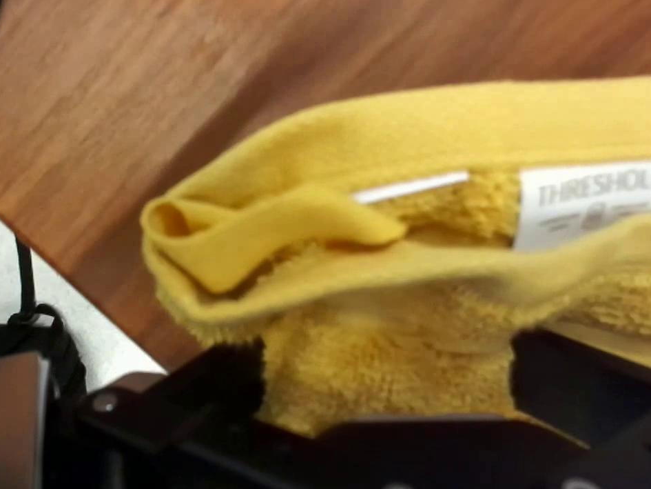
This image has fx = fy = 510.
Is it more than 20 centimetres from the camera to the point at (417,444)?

no

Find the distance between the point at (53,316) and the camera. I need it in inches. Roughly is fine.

I'd say 37 inches.

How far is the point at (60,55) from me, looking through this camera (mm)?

Roughly 135 millimetres from the viewpoint.

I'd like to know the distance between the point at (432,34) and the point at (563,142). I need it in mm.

About 45 millimetres, straight-line.

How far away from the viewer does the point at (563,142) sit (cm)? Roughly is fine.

Depth: 12 centimetres.

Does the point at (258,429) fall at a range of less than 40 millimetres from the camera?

no

